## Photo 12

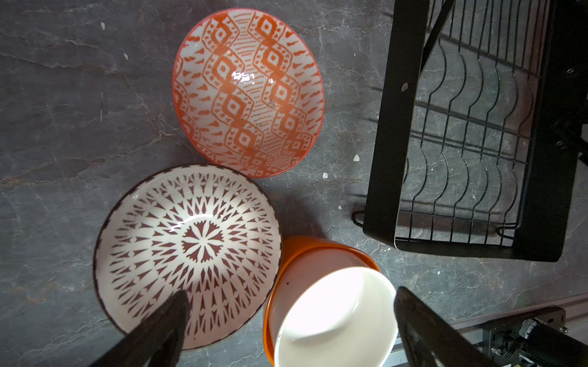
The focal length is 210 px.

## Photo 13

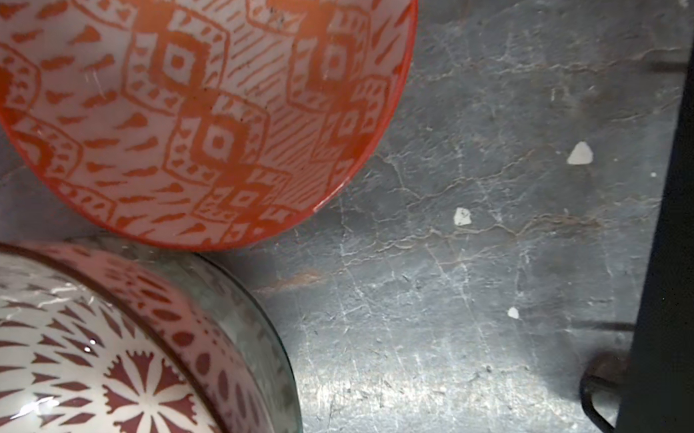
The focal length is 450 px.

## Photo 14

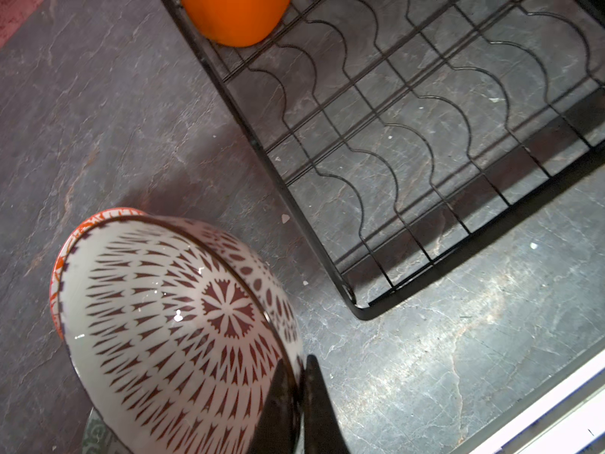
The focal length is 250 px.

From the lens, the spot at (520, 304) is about 21.5 centimetres away.
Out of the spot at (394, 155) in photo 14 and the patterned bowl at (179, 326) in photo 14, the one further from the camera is the spot at (394, 155) in photo 14.
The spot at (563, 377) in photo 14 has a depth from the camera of 20.5 centimetres.
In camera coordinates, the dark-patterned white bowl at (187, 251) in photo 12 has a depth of 17.5 centimetres.
